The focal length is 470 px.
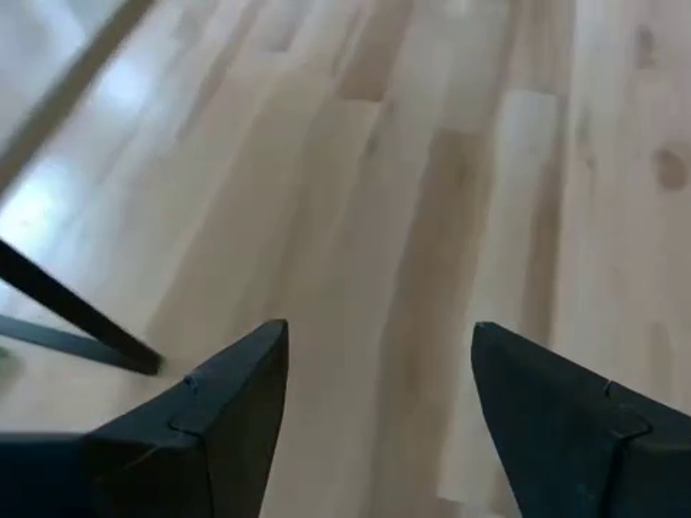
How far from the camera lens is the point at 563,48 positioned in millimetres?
358

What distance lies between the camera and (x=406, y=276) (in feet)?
0.899

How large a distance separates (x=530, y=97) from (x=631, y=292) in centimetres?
15.9

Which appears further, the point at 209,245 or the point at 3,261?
the point at 209,245

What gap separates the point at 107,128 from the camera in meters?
0.362

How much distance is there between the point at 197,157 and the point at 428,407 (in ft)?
0.768

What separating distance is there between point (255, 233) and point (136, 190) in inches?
3.90

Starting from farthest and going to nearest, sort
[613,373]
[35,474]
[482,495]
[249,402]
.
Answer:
[613,373] > [482,495] > [249,402] > [35,474]

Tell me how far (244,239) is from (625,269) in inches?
8.96

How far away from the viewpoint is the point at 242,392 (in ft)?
0.229

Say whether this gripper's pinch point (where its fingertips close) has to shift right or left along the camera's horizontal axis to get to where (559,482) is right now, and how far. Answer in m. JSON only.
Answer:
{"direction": "right", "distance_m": 0.023}

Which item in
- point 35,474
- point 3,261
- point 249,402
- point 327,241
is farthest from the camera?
point 327,241

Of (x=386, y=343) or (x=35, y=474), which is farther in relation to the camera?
(x=386, y=343)

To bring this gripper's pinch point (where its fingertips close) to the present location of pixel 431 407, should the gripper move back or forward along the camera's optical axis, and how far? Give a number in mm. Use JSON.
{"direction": "forward", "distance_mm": 127}

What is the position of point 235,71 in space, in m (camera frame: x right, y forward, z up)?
(-0.090, 0.383, 0.154)

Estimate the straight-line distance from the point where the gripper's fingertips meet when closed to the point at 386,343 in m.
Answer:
0.149

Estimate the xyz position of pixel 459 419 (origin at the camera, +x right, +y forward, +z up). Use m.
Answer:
(0.057, 0.232, -0.080)

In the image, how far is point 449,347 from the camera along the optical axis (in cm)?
25.1

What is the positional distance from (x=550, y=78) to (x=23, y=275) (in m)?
0.349

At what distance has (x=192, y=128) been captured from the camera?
13.91 inches

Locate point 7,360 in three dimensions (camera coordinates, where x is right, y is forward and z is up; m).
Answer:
(-0.198, 0.271, -0.059)

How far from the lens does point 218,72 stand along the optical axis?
0.384 metres

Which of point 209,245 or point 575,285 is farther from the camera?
point 209,245

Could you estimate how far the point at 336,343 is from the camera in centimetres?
25.9

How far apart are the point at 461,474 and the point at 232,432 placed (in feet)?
0.613

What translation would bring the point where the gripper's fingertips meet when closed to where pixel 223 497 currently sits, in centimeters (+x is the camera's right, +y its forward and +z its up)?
(-2.7, -4.6, -1.3)

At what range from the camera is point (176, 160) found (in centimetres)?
33.9
